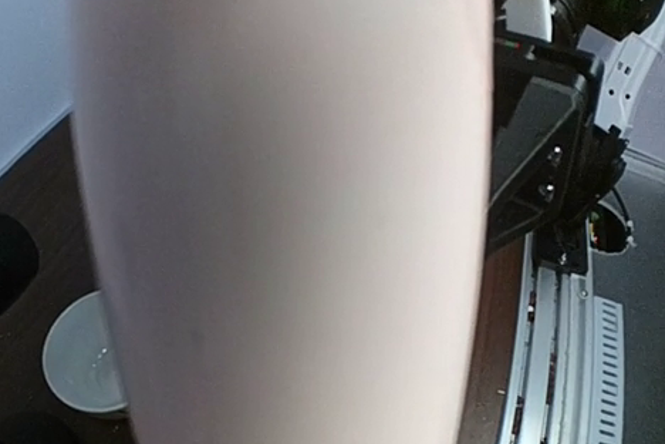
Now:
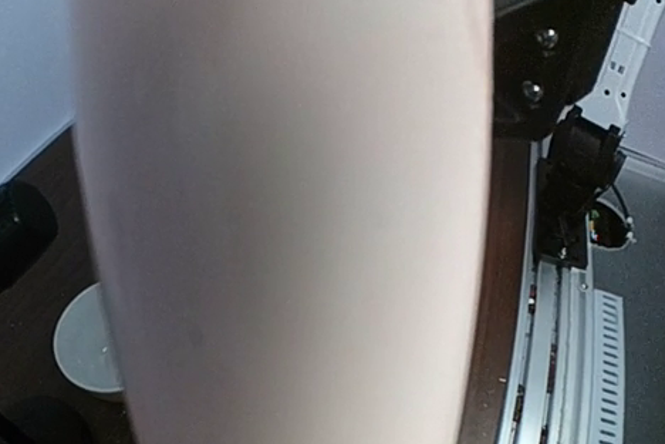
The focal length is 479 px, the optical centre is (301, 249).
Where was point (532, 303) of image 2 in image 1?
[531, 311]
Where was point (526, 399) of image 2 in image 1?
[525, 411]
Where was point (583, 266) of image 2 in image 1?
[583, 272]
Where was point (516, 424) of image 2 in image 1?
[515, 437]
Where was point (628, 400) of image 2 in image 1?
[627, 412]
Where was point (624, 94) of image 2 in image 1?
[628, 96]
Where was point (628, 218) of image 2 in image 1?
[629, 221]
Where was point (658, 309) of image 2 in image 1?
[658, 316]
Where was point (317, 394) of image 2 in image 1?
moved
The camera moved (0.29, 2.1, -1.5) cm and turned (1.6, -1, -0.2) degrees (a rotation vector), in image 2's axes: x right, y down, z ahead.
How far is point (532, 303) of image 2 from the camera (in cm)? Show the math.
Same point in image 1: (531, 311)
Lens distortion: too large to triangulate
Depth by eye ~ 47.2 cm
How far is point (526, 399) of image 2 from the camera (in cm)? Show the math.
Same point in image 1: (525, 411)
Lens distortion: too large to triangulate
Depth by eye ~ 39.8 cm
